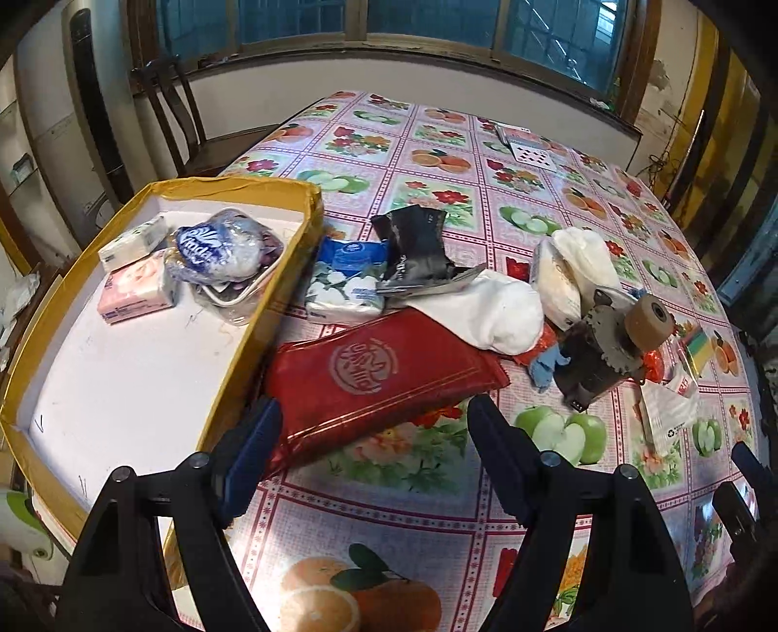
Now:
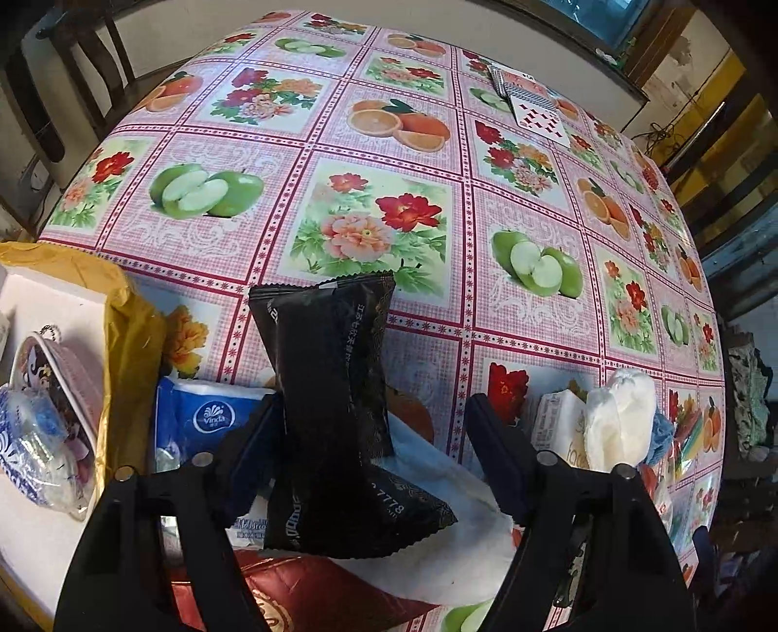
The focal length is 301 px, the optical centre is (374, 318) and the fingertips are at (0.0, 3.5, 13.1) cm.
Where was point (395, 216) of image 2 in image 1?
[443, 198]
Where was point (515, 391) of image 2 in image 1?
[523, 271]
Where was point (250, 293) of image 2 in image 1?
[370, 219]
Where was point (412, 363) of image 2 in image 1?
[460, 252]
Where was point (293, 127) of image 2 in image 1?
[379, 160]
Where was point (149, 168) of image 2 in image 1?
[292, 169]
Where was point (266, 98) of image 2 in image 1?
[358, 144]
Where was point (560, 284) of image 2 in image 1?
[546, 231]
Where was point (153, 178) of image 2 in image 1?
[297, 174]
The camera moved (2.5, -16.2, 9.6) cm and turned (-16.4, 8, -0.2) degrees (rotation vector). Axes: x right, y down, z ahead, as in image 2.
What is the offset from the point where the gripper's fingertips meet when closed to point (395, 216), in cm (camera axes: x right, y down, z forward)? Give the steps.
Match in image 1: (443, 198)
Lens distortion: too large to triangulate
Depth by eye: about 18.4 cm
Right of the camera: about 1.4 cm
Down from the camera: about -6.6 cm
Offset = (right, down, depth) - fingertips = (1.4, -6.6, 18.4) - (0.0, 3.5, 13.1) = (1.4, -10.1, 5.3) cm
Would closing now pinch that exact spot? no
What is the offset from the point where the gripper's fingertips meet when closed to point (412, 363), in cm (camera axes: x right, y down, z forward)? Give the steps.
Match in image 1: (460, 252)
Lens distortion: small
Without the rotation = (460, 252) rotated by (16.4, -8, 0.2) degrees = (423, 157)
Disparity in y = 157 - 363 = -206 px
Pixels from centre = 157 - 318 = -161 px
Depth = (focal length * move down - pixels from centre * move ahead) / disparity = (301 * (-16.2) - (-161) * 9.6) / (-206) = (-4876.2 - (-1545.6)) / (-206) = -3330.6 / (-206) = 16.2 cm
Right of the camera = (x - centre x) * depth / focal length = (412 - 374) * 16.2 / 301 = 2.0 cm
Down from the camera = (y - centre y) * depth / focal length = (363 - 318) * 16.2 / 301 = 2.4 cm
Offset = (right, down, depth) - fingertips = (2.0, 2.4, 16.2) - (0.0, 3.5, 13.1) = (2.0, -1.1, 3.1) cm
Would closing now pinch that exact spot? no
